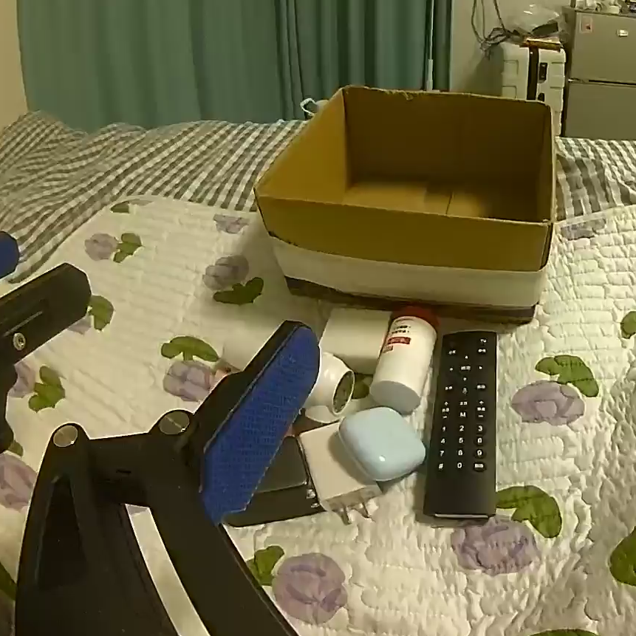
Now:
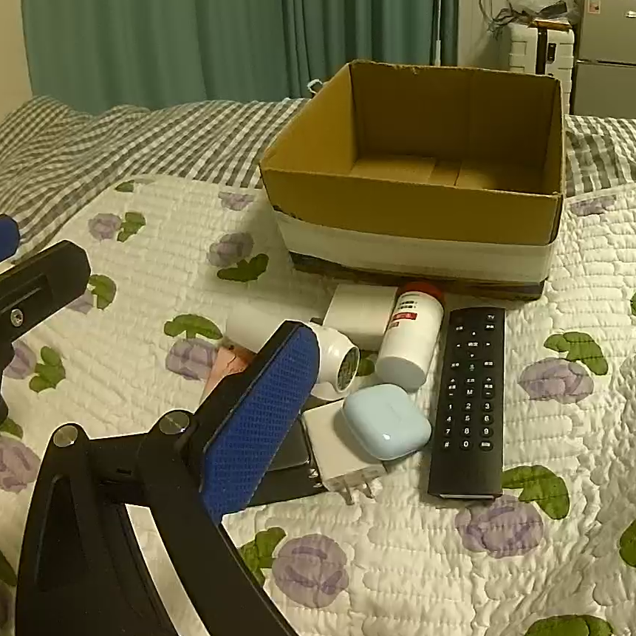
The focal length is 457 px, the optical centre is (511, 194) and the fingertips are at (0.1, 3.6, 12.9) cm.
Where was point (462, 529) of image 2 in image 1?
[457, 547]
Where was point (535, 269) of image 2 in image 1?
[527, 294]
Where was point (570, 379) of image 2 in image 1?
[562, 401]
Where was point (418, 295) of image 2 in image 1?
[411, 319]
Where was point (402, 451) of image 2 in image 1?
[397, 472]
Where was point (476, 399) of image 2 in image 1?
[469, 422]
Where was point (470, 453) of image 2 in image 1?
[463, 474]
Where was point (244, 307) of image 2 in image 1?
[241, 330]
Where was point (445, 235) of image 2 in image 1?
[438, 261]
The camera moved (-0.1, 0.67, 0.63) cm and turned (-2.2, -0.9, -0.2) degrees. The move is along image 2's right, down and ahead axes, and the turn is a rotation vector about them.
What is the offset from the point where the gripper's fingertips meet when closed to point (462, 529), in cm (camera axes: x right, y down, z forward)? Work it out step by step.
In image 1: (457, 547)
Lens distortion: too large to triangulate
Depth by eye ≈ 19.8 cm
Right of the camera ≈ -2.6 cm
Down from the camera ≈ 18.2 cm
Offset = (right, down, depth) - fingertips = (-2.6, 18.2, 19.8) - (0.1, 3.6, 12.9) = (-2.7, 14.6, 6.9) cm
Is that point where the fingertips would close? no
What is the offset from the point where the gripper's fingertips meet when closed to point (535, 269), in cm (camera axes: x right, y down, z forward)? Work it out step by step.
In image 1: (527, 294)
Lens distortion: small
Without the rotation = (527, 294) rotated by (2.2, 0.9, 0.2) degrees = (534, 276)
Shift in y = 276 - 269 = 7 px, too small to triangulate
Depth by eye ≈ 33.1 cm
Right of the camera = (x - centre x) * depth / focal length = (535 - 511) * 33.1 / 457 = 1.7 cm
Down from the camera = (y - centre y) * depth / focal length = (269 - 194) * 33.1 / 457 = 5.4 cm
Offset = (right, down, depth) - fingertips = (1.7, 5.4, 33.1) - (0.1, 3.6, 12.9) = (1.6, 1.8, 20.2) cm
Is that point where the fingertips would close? no
